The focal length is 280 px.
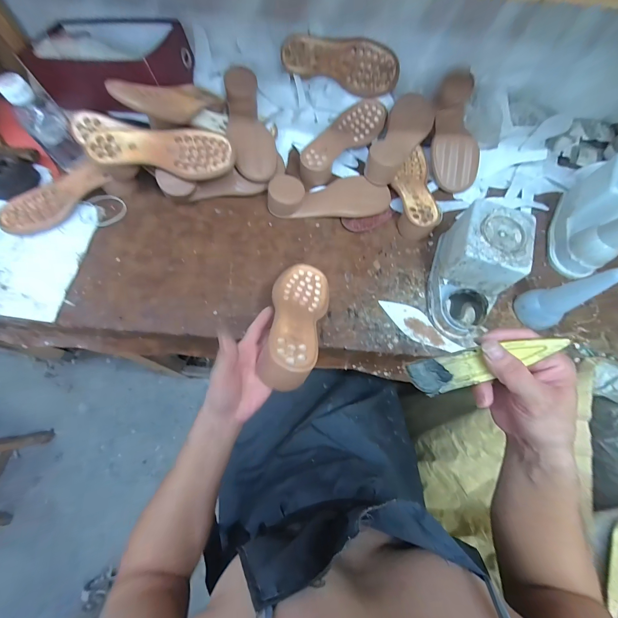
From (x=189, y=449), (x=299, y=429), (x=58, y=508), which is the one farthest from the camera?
(x=58, y=508)

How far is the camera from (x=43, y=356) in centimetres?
109.7

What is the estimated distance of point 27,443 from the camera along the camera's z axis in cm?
94.6

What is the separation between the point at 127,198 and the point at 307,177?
1.180ft

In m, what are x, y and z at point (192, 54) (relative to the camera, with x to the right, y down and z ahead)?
(-0.238, -0.520, 0.574)

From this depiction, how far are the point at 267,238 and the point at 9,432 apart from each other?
50.20 inches

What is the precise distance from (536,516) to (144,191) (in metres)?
0.766

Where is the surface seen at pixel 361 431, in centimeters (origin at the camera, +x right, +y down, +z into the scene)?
(10.2, 23.4, 53.9)

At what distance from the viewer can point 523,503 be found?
0.290 metres

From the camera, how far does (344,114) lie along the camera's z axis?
615 millimetres

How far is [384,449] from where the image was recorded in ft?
1.761

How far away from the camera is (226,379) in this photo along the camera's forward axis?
310mm

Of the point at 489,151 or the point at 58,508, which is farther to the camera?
the point at 58,508

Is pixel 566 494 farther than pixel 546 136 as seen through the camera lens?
No

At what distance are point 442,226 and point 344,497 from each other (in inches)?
20.07

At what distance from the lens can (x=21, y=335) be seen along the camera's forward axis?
0.535 metres

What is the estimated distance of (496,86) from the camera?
2.042ft

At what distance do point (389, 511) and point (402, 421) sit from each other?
0.323m

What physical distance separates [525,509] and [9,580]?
59.23 inches

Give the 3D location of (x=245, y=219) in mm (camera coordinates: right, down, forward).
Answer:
(-124, -176, 552)

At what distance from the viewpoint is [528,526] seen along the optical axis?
0.953 ft

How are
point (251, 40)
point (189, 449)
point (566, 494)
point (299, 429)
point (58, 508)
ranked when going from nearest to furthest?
point (566, 494)
point (189, 449)
point (299, 429)
point (251, 40)
point (58, 508)

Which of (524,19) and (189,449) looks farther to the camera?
(524,19)
